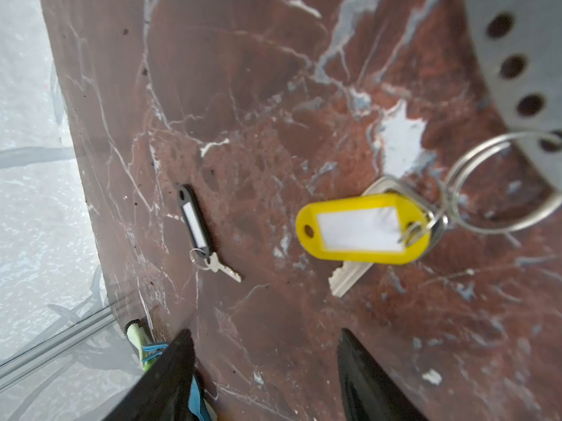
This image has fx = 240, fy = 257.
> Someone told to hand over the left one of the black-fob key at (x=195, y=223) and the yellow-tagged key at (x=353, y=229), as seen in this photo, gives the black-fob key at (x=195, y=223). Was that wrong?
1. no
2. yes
1
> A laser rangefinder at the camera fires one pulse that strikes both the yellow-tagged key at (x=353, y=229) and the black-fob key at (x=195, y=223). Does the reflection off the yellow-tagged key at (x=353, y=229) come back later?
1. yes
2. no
2
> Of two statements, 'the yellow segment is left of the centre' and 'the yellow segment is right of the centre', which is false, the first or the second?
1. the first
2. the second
1
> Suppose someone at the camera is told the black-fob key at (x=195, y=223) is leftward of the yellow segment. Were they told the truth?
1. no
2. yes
2
